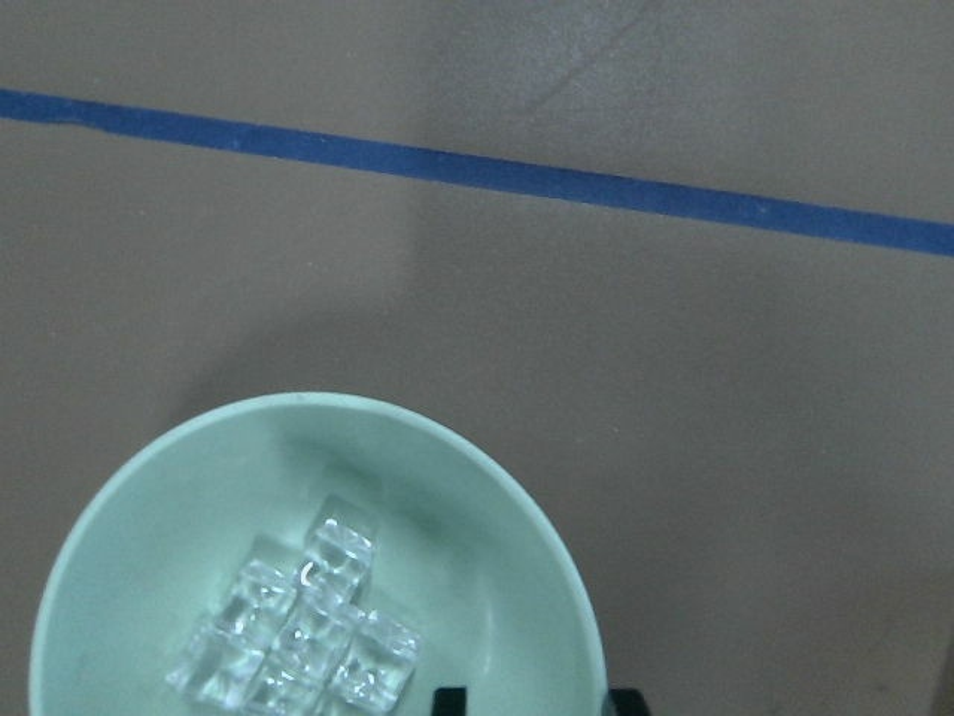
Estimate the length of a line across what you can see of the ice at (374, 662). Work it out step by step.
Real size ≈ 1.9 cm
Edges: (349, 650), (407, 678)
Size in pixels = sqrt((407 - 349)^2 + (678 - 650)^2) = 64 px
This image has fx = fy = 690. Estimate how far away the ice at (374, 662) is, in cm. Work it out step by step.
Depth = focal length * real size / size in pixels = 690 * 1.9 / 64 = 20.5 cm
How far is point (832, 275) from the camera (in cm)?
21.2
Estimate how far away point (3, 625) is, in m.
0.22
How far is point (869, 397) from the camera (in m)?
0.21
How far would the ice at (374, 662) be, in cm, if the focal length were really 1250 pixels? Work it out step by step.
Depth = focal length * real size / size in pixels = 1250 * 1.9 / 64 = 37.1 cm
